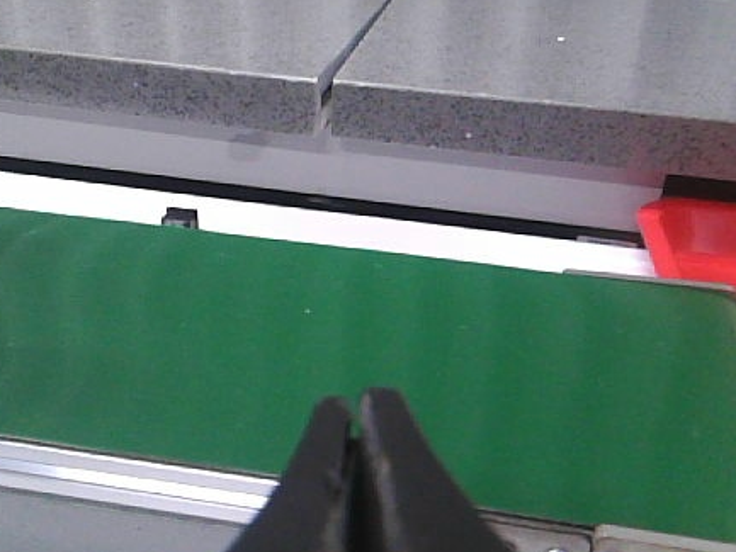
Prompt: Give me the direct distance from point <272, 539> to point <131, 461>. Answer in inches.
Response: 7.9 in

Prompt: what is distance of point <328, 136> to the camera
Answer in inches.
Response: 21.6 in

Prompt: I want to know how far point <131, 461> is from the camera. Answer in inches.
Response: 10.5 in

